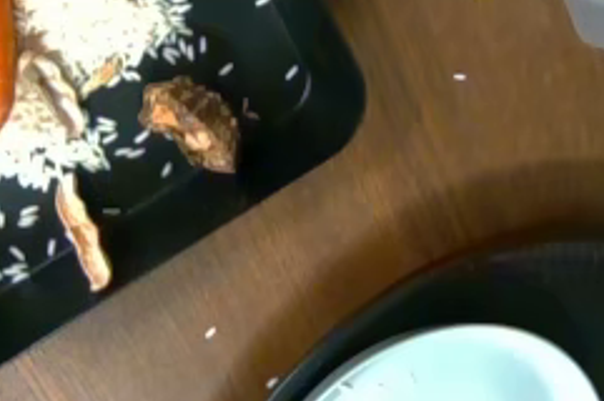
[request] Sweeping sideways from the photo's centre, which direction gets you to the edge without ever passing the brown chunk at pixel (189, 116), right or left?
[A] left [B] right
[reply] B
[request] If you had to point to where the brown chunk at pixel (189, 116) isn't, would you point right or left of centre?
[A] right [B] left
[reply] A
